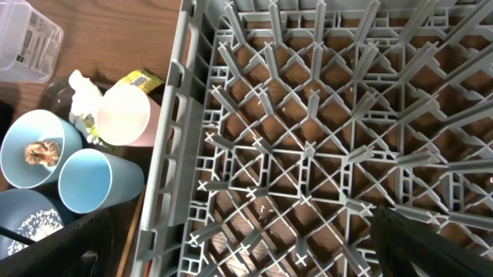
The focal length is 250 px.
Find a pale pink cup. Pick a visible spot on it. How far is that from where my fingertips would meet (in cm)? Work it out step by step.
Where the fingertips would meet: pixel (243, 228), depth ≈ 9.5 cm
Pale pink cup: pixel (127, 116), depth ≈ 30.5 cm
Forward = object depth − fingertip depth = 30.5 − 9.5 = 21.0 cm
Right of the fingertips ≈ -14.2 cm
Down from the fingertips ≈ -6.0 cm
Total distance = √(forward² + right² + down²) = √(21.0² + (-14.2)² + (-6.0)²) = 26.1 cm
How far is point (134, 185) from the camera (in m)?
0.34
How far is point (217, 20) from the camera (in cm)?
37.9
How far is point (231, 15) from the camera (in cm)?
31.4
